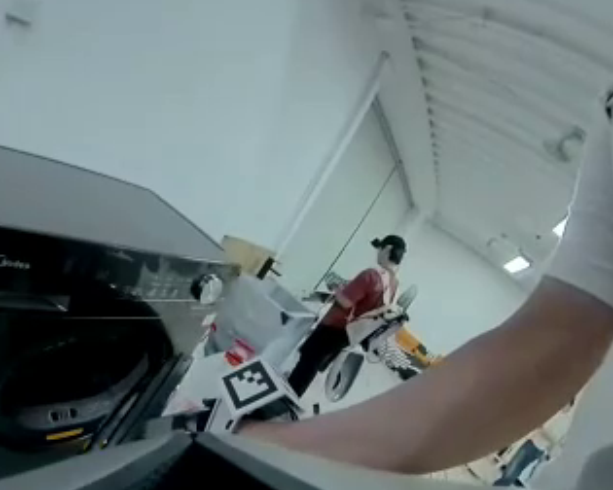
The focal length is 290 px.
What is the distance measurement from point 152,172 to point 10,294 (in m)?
0.991

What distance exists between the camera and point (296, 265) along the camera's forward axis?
297.3 cm

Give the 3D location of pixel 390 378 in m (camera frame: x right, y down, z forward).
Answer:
(1.444, 2.062, 4.652)

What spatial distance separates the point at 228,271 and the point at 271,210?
140.1cm

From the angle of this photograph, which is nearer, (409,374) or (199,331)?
(199,331)

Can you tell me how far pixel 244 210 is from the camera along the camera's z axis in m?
1.766

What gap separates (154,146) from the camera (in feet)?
3.567

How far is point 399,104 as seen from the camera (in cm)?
278.3

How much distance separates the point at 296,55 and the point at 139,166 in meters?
1.019

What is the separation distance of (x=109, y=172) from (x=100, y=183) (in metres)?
0.445

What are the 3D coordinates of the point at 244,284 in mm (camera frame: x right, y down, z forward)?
(-389, 253, 1860)

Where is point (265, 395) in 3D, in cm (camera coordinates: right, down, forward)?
(-3.7, 16.4, 29.7)

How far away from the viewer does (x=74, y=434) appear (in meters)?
0.475

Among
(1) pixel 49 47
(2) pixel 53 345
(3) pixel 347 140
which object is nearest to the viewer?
(2) pixel 53 345

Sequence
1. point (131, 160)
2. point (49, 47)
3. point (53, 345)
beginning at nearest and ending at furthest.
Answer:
point (53, 345), point (49, 47), point (131, 160)

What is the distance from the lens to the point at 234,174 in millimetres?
1554

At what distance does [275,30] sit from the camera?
131.4 cm

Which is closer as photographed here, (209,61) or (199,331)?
(199,331)

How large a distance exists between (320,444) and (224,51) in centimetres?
140.4

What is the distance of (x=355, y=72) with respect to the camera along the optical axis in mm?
1999

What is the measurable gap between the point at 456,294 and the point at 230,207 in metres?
4.917

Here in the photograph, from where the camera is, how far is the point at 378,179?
3.587 m

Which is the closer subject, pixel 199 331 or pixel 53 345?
pixel 53 345
